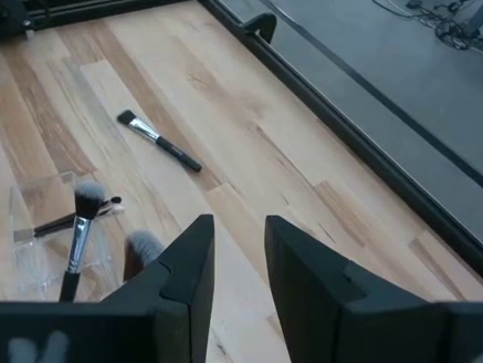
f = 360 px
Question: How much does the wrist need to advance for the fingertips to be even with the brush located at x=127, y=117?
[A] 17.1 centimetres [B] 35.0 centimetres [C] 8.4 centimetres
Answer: [B]

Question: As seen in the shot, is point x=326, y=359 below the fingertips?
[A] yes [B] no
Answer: [A]

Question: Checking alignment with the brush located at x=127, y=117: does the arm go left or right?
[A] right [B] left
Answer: [B]

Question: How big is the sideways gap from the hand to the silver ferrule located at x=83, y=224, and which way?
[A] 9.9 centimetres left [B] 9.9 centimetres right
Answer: [A]

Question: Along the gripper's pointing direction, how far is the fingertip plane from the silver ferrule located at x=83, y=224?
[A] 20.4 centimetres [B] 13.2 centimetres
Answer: [B]

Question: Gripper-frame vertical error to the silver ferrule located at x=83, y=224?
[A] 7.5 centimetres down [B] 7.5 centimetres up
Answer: [A]

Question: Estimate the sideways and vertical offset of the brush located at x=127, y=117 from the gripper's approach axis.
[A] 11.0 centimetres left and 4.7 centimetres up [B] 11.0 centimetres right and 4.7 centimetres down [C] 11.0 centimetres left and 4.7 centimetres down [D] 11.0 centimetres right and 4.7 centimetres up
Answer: [C]

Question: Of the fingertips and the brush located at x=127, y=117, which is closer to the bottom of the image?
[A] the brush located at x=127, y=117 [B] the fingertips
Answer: [B]

